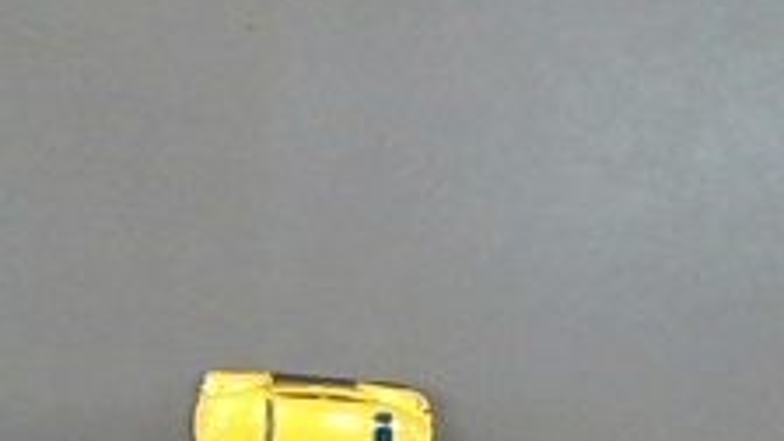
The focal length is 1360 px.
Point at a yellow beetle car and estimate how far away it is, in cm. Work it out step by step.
Location: (264, 421)
Edges: (194, 419), (431, 439)
Size in the image = sqrt((431 - 194)^2 + (439 - 419)^2) = 238 px
True size: about 10.4 cm
Distance from the camera = focal length * true size / size in the image = 1360 * 10.4 / 238 = 59.4 cm
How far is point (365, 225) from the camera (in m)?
0.609
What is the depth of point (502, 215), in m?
0.609
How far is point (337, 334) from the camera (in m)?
0.614
